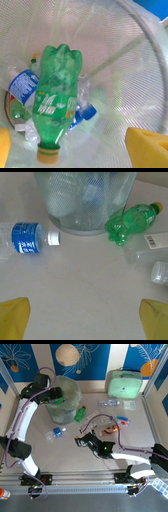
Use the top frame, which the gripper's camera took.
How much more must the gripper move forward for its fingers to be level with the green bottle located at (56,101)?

It's 5.9 centimetres.

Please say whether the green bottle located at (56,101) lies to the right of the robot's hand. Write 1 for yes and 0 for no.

0

